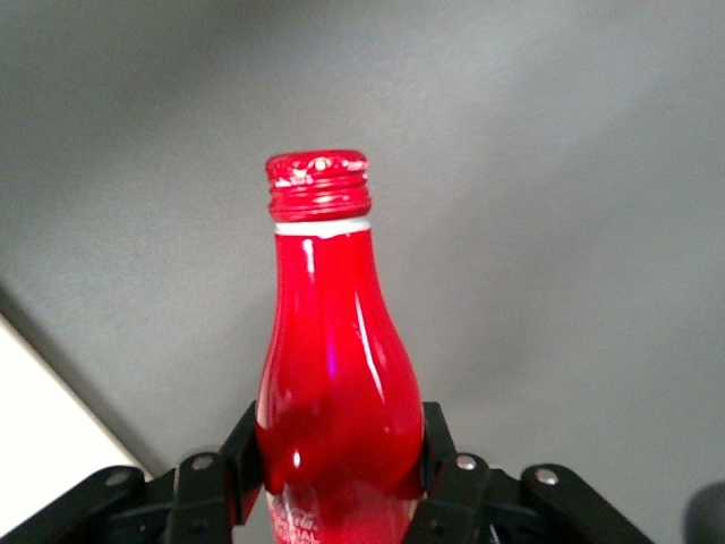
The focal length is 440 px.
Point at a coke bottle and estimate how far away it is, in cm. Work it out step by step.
Location: (338, 402)
Edges: (270, 346), (403, 346)
Size in pixels = 403 − 270 = 133 px
Real size ≈ 3.9 cm
Depth = focal length × real size / size in pixels = 440 × 3.9 / 133 = 12.9 cm
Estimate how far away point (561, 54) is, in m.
0.29
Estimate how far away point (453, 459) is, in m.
0.11
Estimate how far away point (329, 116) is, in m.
0.28
